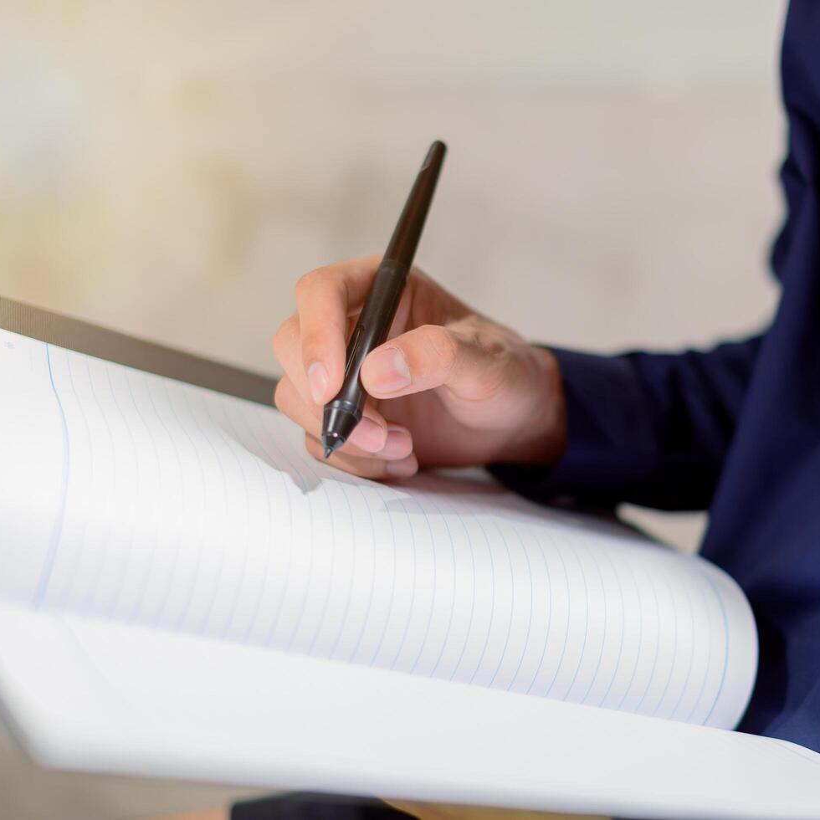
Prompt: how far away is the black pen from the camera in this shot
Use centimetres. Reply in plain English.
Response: The camera's distance to the black pen comes out to 51.2 centimeters.

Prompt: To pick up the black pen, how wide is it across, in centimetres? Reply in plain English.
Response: The black pen has a width of 1.2 centimeters.

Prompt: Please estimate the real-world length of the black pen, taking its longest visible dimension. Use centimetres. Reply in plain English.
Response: The actual length of the black pen is close to 14.0 centimeters.

